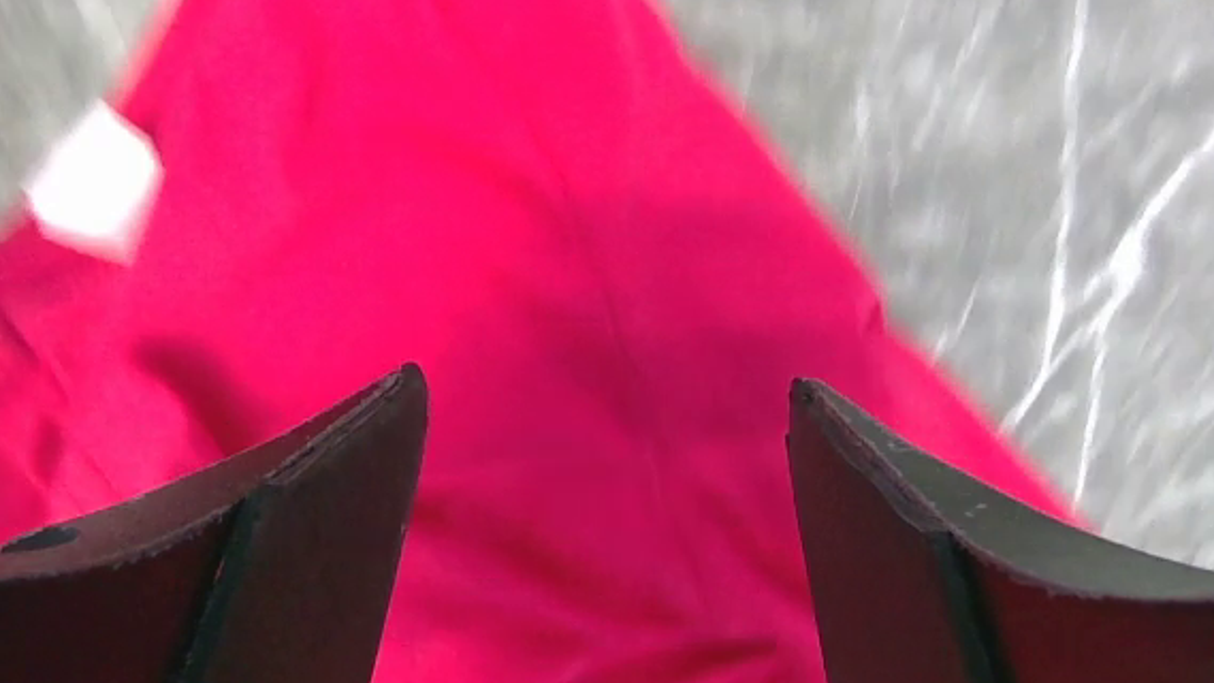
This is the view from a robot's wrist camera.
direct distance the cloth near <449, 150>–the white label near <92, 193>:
0.083 m
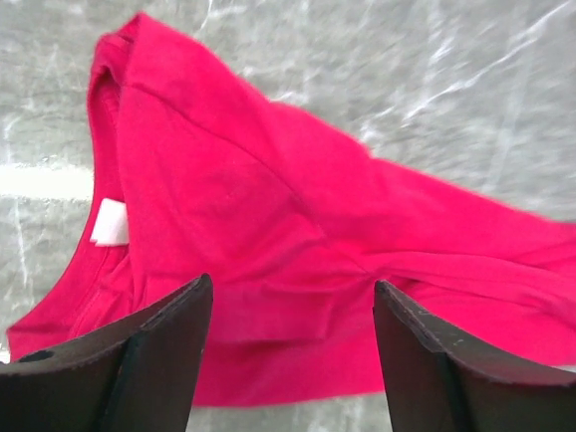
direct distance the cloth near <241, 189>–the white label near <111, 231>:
0.084 m
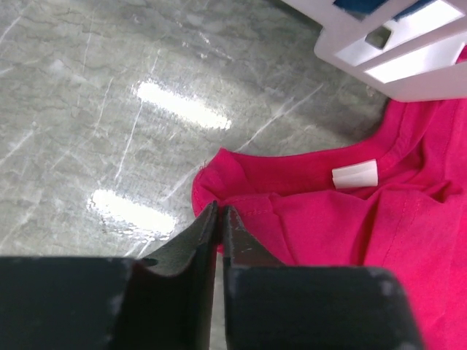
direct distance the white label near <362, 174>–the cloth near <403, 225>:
0.042 m
